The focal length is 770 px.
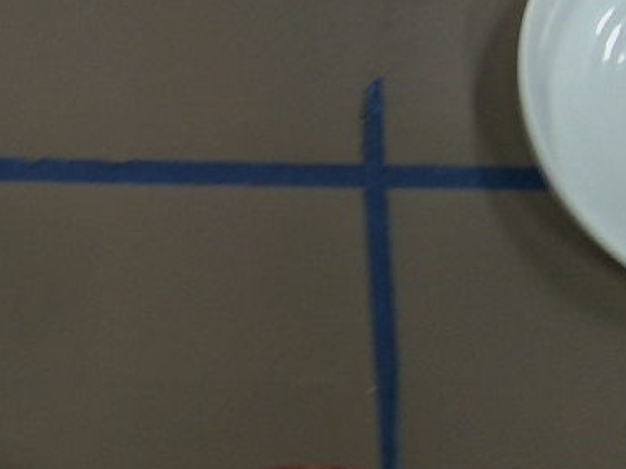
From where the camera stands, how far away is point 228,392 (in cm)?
29.1

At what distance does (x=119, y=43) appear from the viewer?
0.991ft

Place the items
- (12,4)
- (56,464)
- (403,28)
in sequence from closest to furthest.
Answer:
(56,464) → (12,4) → (403,28)

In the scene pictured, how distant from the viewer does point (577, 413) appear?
12.29 inches

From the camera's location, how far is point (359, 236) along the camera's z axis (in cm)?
30.7

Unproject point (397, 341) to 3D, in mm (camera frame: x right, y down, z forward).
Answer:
(32, 42, 304)

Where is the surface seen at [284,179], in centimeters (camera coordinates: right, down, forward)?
(-1.1, -2.2, 30.6)

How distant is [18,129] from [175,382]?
11.6 centimetres

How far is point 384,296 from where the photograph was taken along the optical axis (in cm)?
30.6

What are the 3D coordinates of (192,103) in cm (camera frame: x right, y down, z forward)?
(-4.8, -5.2, 30.4)

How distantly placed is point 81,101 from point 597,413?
0.777ft

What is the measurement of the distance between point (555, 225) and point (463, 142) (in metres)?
0.050

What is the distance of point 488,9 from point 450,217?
0.090m

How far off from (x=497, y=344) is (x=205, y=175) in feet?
0.435

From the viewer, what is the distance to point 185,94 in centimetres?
30.4

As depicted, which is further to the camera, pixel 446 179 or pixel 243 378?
pixel 446 179

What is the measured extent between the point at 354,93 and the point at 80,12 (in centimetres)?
11.5

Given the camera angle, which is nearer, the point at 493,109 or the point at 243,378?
the point at 243,378

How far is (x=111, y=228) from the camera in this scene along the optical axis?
292 millimetres

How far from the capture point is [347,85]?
0.315 m

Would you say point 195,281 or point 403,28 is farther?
point 403,28

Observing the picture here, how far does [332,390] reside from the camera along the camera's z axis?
0.297 metres

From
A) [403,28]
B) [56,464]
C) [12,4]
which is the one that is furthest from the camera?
[403,28]
